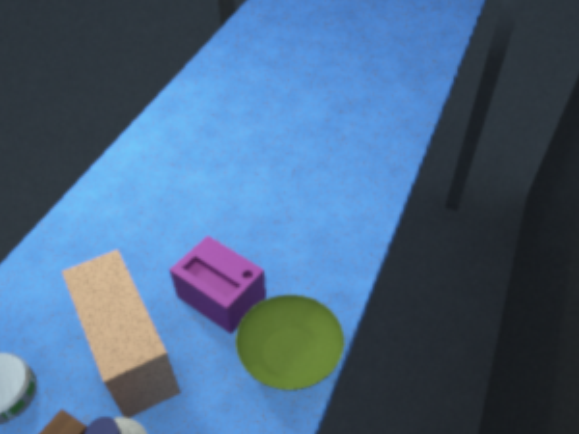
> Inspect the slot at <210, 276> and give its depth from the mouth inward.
Approx. 13 millimetres
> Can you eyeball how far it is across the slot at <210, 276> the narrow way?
Approx. 26 millimetres
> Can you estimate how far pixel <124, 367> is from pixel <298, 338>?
Approx. 237 millimetres
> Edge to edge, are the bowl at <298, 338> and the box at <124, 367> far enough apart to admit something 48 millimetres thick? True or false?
True
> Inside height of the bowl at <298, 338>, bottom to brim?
Approx. 33 millimetres
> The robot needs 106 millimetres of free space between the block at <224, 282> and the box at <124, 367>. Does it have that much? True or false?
False
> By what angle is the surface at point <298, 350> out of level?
Approx. 0°
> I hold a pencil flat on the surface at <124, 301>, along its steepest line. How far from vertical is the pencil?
Approx. 90°
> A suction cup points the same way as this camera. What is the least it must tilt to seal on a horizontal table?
Approx. 43°
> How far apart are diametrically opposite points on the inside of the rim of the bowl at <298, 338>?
Approx. 137 millimetres
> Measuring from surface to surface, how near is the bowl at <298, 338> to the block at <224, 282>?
Approx. 11 millimetres
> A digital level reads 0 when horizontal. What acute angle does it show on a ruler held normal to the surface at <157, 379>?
Approx. 0°
